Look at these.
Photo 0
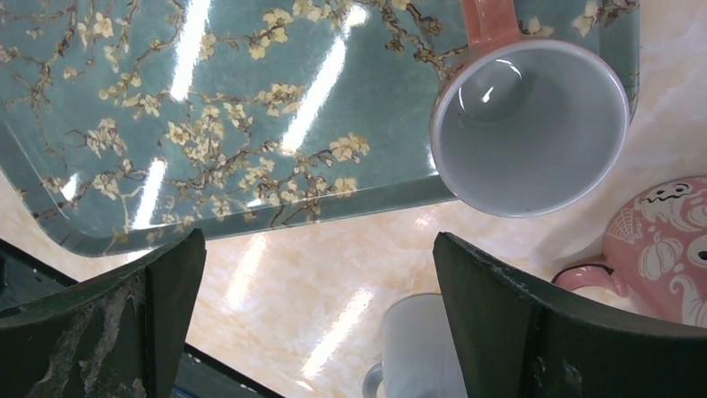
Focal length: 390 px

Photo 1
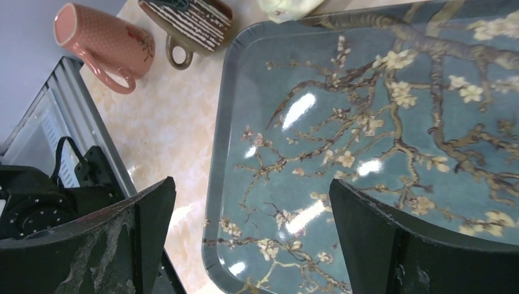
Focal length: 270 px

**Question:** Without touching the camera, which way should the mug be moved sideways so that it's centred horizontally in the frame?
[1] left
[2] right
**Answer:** 2

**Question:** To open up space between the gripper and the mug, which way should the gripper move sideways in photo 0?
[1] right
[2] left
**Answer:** 2

